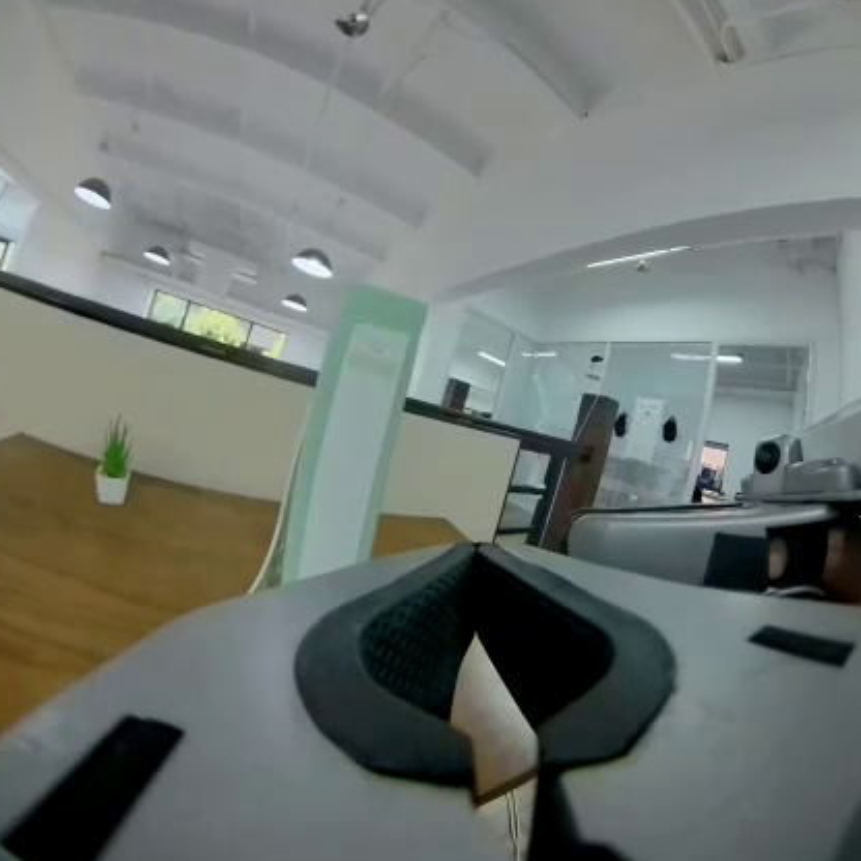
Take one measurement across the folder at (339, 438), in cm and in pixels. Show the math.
True size ≈ 4.5 cm
Edge pixels: (303, 431), (392, 450)
Size in pixels = sqrt((392 - 303)^2 + (450 - 431)^2) = 91 px
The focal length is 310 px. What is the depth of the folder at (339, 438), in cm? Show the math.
Distance from the camera = focal length * true size / size in pixels = 310 * 4.5 / 91 = 15.3 cm
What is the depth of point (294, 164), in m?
3.006
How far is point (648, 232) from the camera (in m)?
1.394
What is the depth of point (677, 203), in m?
1.251
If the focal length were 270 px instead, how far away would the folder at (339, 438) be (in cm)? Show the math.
Distance from the camera = focal length * true size / size in pixels = 270 * 4.5 / 91 = 13.4 cm
